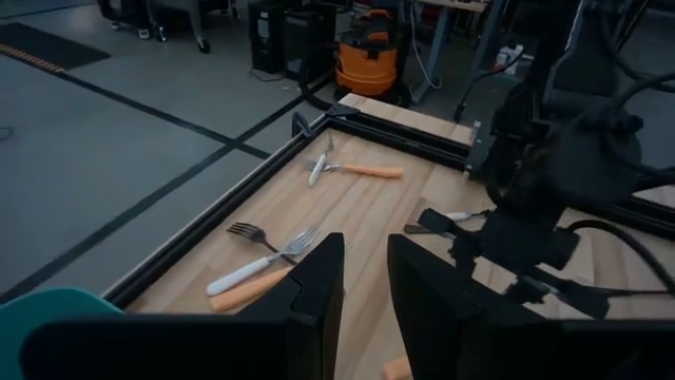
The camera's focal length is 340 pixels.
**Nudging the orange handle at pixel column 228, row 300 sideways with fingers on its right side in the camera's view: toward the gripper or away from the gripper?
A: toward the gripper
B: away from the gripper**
B

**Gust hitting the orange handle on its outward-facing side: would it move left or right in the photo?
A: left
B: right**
B

